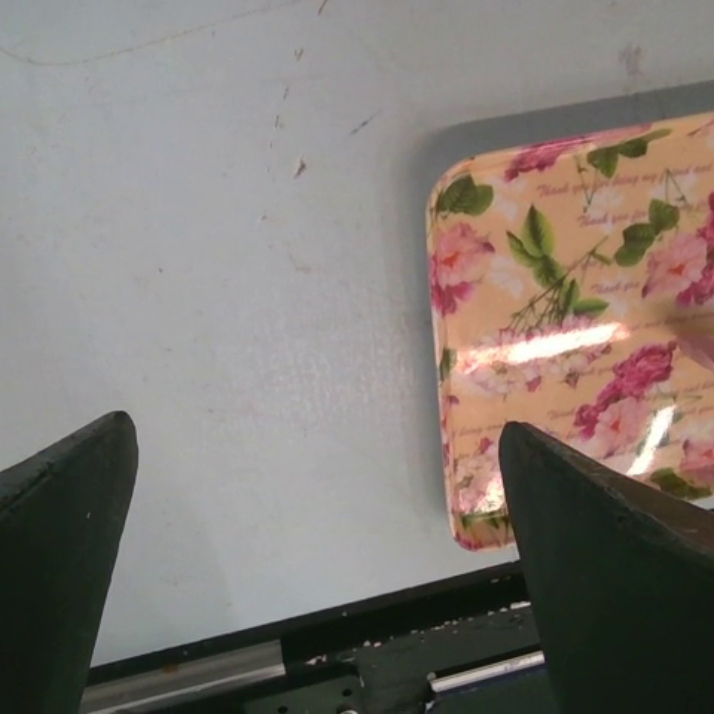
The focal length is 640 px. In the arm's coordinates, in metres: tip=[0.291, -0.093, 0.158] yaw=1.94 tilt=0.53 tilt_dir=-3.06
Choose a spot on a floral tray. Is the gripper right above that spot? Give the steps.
Floral tray: pixel (613, 241)
Spot straight below the gripper: (262, 275)
Gap right in the image: about 0.167 m
Gap up in the image: about 0.010 m
Image right, in the arm's axes = (cos(yaw), sin(yaw)) = (cos(1.94), sin(1.94)) = (-0.361, 0.933)
Image up, in the arm's axes = (-sin(yaw), cos(yaw)) = (-0.933, -0.361)
Move = gap right * image right + gap up * image up = 0.167 * (-0.361, 0.933) + 0.010 * (-0.933, -0.361) = (-0.070, 0.152) m
Goal = tip + move = (0.291, -0.093) + (-0.070, 0.152) = (0.221, 0.059) m
Length of the move = sqrt((-0.070)^2 + 0.152^2) = 0.167 m
Lined up (within 0.02 m)? 0.167 >= 0.02, so no
